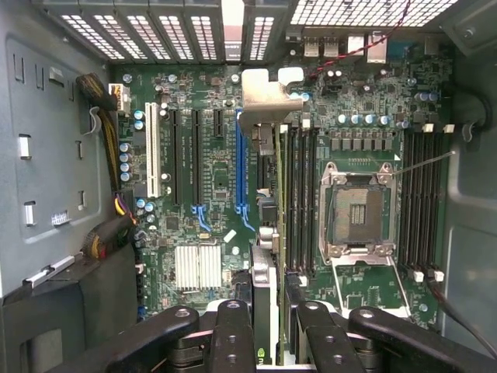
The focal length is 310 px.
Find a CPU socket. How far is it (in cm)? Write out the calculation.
Location: (357, 210)
Edge pixels: (357, 172), (357, 255)
Size in the image = 255 - 172 = 83 px
True size ~ 8.1 cm
Depth = focal length * true size / size in the image = 310 * 8.1 / 83 = 30.3 cm
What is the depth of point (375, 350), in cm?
9.4
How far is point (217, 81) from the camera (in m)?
0.285
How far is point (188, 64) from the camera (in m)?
0.283
